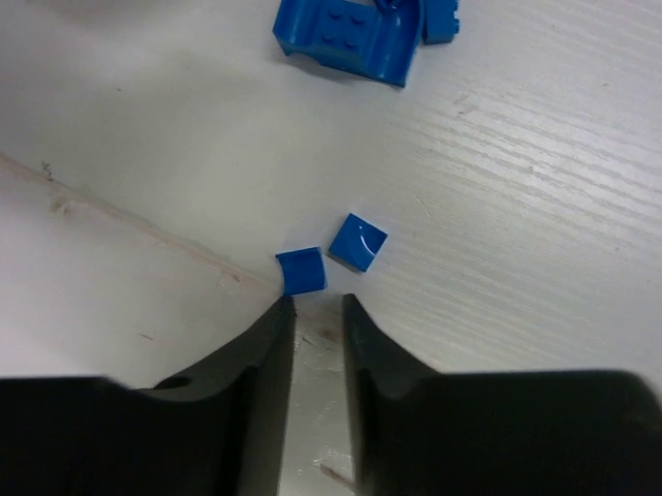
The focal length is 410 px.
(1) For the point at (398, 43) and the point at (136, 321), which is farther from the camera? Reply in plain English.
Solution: That would be the point at (136, 321).
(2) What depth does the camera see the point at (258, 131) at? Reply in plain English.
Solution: Close to 15.8 cm.
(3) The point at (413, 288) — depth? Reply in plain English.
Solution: About 15.3 cm.
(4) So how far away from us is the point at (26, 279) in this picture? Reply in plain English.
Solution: Somewhere near 17.3 cm.
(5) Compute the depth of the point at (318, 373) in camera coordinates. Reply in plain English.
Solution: The depth is 15.8 cm.
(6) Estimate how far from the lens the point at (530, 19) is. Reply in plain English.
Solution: Roughly 14.3 cm from the viewpoint.
